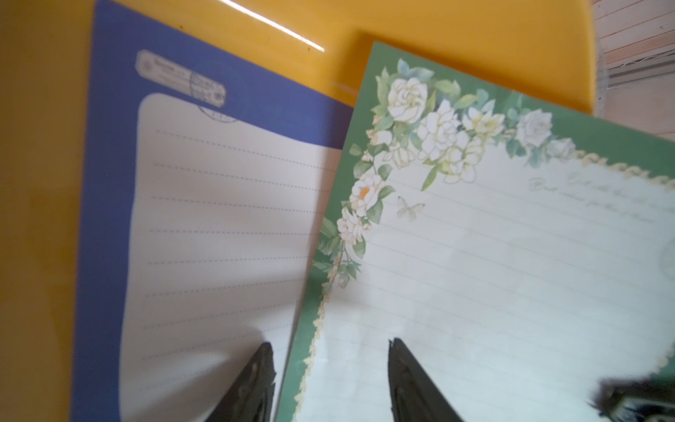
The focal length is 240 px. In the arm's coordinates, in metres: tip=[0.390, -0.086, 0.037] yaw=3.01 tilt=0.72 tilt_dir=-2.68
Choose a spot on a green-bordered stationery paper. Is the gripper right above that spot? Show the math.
Green-bordered stationery paper: pixel (495, 249)
Spot straight below the gripper: (314, 333)
Offset right in the image: about 0.064 m
Offset up in the image: about 0.036 m
Image right, in the arm's axes = (cos(yaw), sin(yaw)) = (cos(3.01), sin(3.01)) = (-0.991, 0.131)
Image up, in the arm's axes = (-sin(yaw), cos(yaw)) = (-0.131, -0.991)
Move = offset right * image right + offset up * image up = 0.064 * (-0.991, 0.131) + 0.036 * (-0.131, -0.991) = (-0.068, -0.027) m
Goal = tip + move = (0.390, -0.086) + (-0.068, -0.027) = (0.322, -0.113) m
Distance to move = sqrt((-0.068)^2 + (-0.027)^2) = 0.073 m
Lined up (within 0.02 m)? 0.073 >= 0.02, so no
